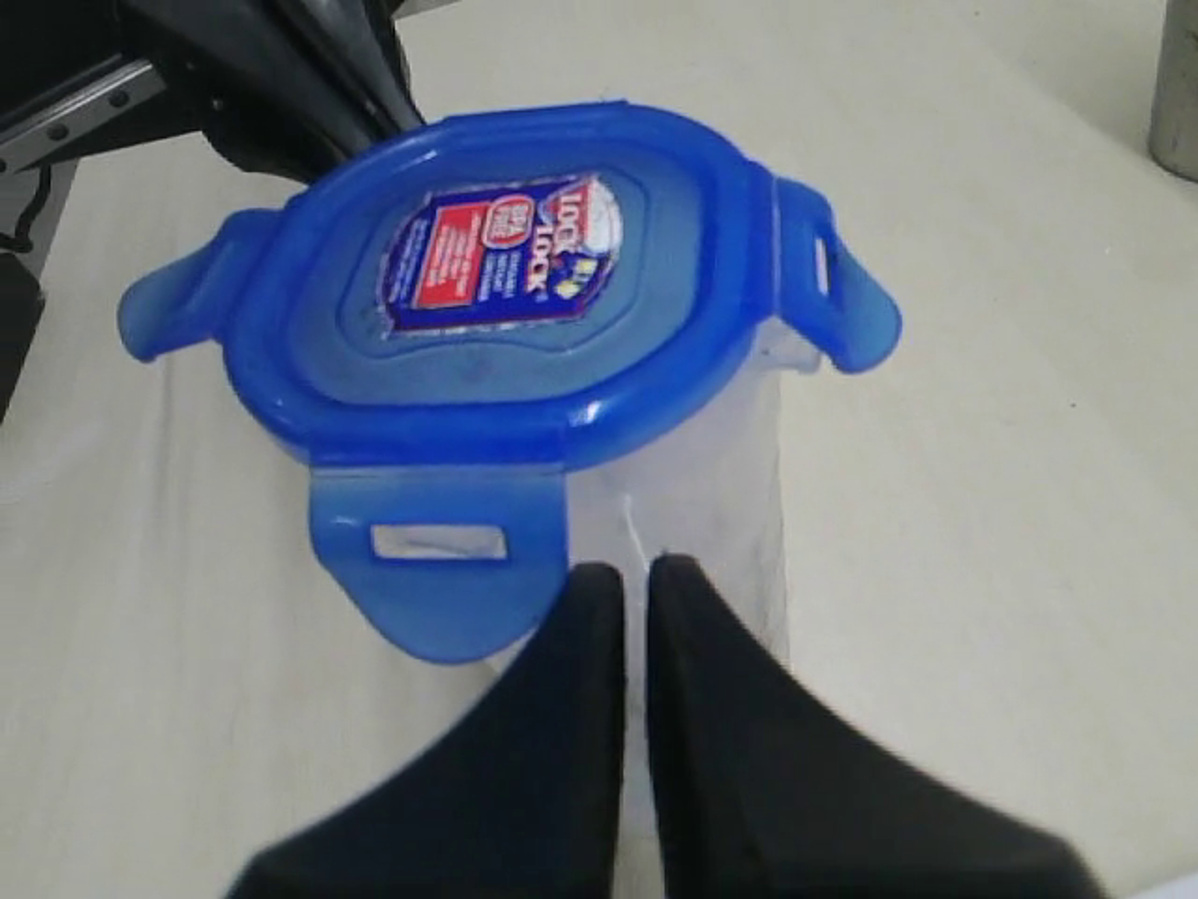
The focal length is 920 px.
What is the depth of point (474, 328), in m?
0.134
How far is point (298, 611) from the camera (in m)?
0.335
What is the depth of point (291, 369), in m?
0.136
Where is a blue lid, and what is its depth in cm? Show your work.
Pixel: (500, 300)
Edge pixels: (315, 470), (734, 150)
Apparent span = √((734 - 315)² + (470 - 150)²) = 527 px
True span ≈ 8.1 cm
Distance = focal length × true span / apparent span = 920 × 8.1 / 527 = 14.1 cm
